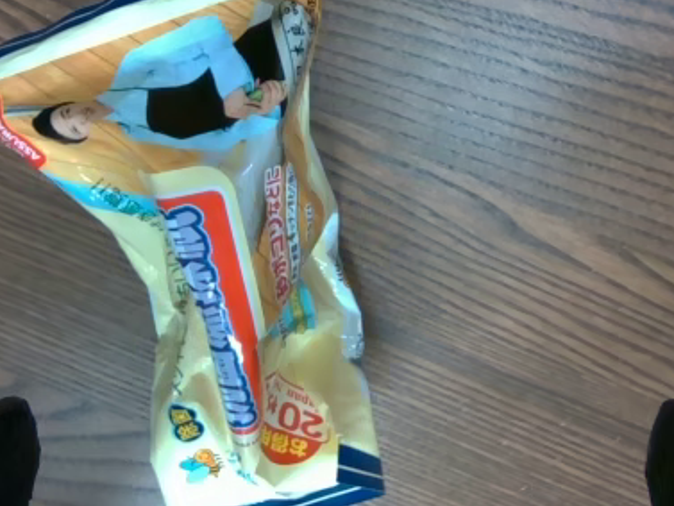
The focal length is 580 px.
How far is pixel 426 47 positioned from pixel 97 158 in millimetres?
135

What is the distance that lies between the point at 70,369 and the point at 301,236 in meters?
0.142

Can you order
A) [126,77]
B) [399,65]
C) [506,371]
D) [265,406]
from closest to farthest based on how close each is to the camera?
[126,77]
[265,406]
[399,65]
[506,371]

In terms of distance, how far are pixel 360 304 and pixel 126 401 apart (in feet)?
0.384

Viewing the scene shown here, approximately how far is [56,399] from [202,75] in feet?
0.581

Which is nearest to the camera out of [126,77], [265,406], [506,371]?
[126,77]

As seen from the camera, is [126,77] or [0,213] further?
[0,213]

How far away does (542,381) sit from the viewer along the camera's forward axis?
0.888ft

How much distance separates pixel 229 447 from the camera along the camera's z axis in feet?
0.711

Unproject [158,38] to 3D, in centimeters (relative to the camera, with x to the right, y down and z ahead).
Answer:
(-5.6, -6.7, 17.9)

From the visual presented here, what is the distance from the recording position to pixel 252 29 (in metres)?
0.174

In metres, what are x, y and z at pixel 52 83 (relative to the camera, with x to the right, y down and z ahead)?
(-0.090, -0.054, 0.181)

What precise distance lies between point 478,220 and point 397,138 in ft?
0.164

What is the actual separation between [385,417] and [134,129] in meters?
0.175

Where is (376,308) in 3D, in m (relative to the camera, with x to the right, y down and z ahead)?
(0.017, 0.024, 0.261)

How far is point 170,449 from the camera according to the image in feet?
0.759

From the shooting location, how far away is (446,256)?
255 millimetres

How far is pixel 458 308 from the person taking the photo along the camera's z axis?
261mm

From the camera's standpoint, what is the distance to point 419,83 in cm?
23.7

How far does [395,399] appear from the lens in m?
0.272

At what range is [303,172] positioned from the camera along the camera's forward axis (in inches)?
7.65

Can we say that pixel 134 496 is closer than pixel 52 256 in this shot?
No
